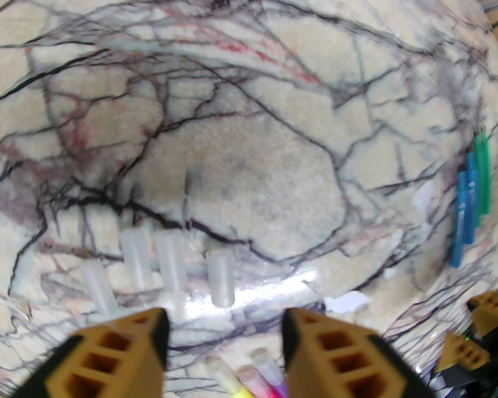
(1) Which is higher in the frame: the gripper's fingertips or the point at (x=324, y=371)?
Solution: the gripper's fingertips
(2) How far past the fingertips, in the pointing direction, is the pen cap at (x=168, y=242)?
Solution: 2.4 in
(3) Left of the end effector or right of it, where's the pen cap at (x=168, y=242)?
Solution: left
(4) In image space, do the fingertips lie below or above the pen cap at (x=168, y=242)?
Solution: below
